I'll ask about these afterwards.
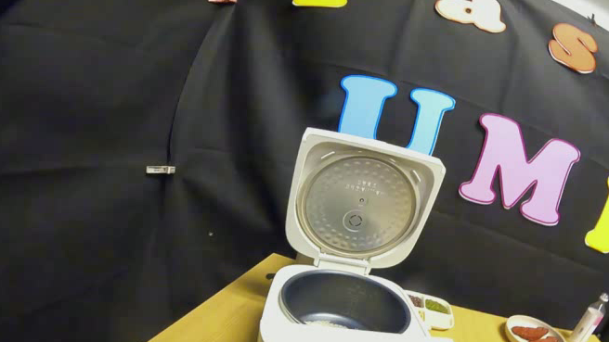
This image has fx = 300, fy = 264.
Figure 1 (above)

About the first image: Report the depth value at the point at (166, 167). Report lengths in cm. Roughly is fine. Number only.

88

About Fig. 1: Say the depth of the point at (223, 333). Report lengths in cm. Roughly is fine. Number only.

46

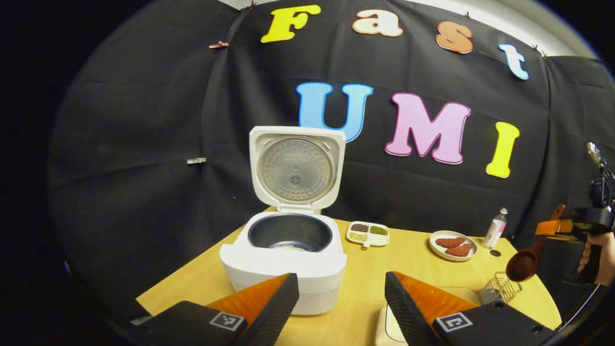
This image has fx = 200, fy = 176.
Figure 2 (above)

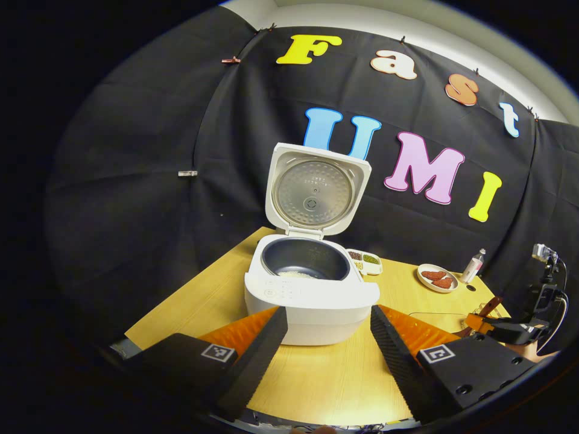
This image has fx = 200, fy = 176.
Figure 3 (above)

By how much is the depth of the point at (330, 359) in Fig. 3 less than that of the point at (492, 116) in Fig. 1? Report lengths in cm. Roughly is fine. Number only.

45

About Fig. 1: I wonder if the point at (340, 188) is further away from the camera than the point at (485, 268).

no

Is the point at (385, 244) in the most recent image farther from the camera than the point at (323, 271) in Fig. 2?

yes

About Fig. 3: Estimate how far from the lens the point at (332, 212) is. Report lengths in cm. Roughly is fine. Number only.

51

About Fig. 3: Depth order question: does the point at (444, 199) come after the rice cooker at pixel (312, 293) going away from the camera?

yes

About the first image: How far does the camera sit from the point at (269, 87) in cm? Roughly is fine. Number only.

90

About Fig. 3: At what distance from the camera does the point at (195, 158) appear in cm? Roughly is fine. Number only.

83

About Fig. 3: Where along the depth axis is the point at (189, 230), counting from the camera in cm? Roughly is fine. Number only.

93

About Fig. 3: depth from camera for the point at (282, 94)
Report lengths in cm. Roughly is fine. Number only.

74

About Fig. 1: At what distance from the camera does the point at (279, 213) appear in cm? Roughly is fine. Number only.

91

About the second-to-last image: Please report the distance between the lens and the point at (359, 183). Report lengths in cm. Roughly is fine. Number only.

85

